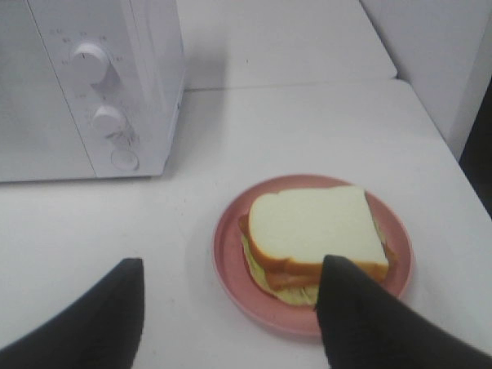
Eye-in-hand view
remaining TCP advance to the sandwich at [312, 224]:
28 centimeters
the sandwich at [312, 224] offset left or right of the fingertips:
right: 9 centimeters
